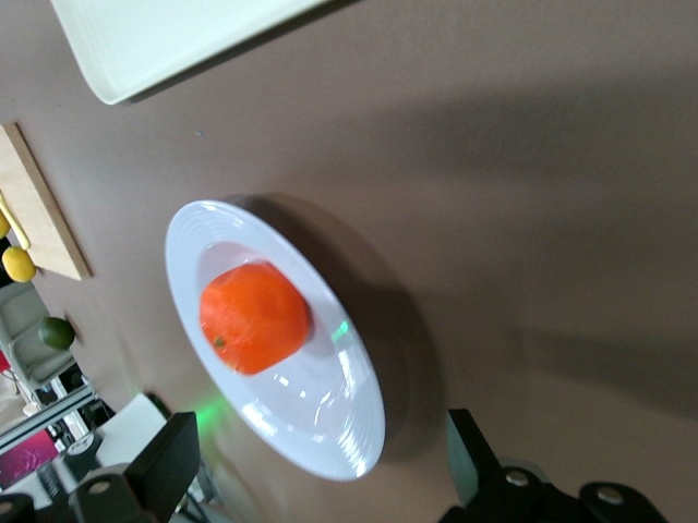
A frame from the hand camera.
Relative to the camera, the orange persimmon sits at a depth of 25.8 cm.
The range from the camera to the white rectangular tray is 31.0 cm.
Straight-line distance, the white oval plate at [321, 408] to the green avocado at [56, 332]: 93.2 cm.
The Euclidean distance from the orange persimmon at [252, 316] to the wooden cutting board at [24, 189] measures 58.3 cm.
